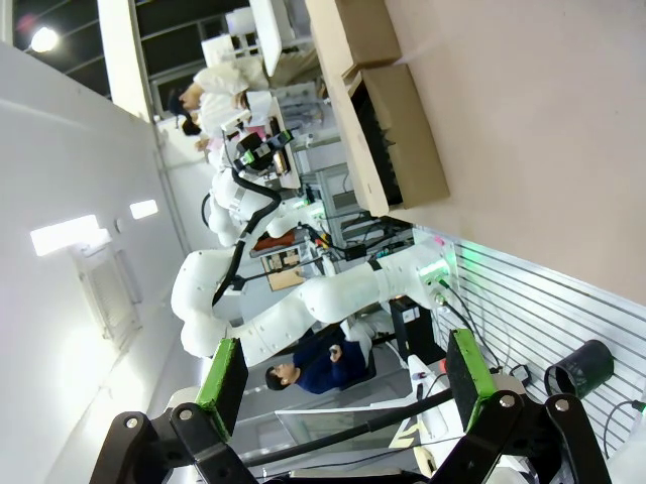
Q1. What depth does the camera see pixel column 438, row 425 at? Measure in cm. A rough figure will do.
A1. approximately 105cm

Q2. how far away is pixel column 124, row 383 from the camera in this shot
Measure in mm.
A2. approximately 2543mm

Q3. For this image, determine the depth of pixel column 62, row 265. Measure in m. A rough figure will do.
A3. approximately 2.17m

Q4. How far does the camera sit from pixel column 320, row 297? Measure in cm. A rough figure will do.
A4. approximately 87cm

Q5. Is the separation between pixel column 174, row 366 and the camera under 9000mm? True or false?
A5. true

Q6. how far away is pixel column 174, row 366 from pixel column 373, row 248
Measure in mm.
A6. approximately 2567mm

